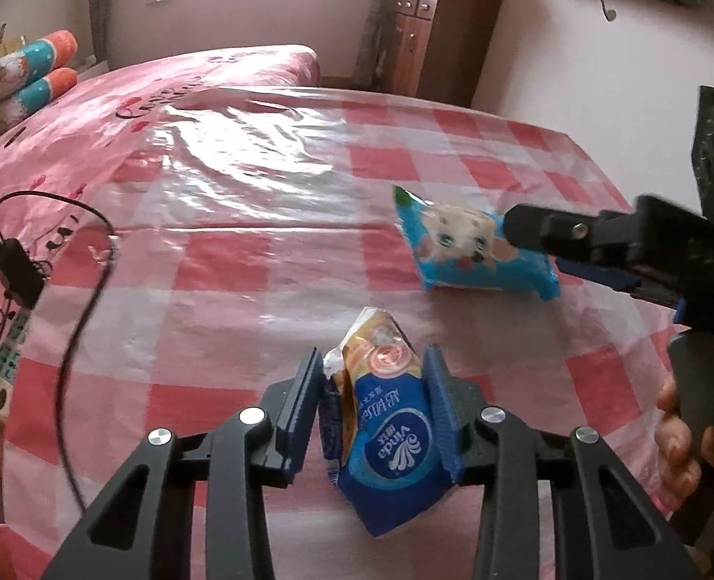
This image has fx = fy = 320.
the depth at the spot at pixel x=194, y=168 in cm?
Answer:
23.0 centimeters
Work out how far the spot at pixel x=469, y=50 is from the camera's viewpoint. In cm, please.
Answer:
111.9 centimeters
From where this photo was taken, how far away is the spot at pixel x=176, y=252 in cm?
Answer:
17.5 centimeters
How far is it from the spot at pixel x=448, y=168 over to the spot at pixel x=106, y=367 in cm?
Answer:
29.8 centimeters
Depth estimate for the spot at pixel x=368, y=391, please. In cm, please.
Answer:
9.8 centimeters
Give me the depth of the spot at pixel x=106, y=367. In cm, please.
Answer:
12.5 centimeters
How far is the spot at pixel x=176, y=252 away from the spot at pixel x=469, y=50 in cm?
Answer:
157.7 centimeters
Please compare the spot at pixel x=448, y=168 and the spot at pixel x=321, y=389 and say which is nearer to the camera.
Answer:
the spot at pixel x=321, y=389
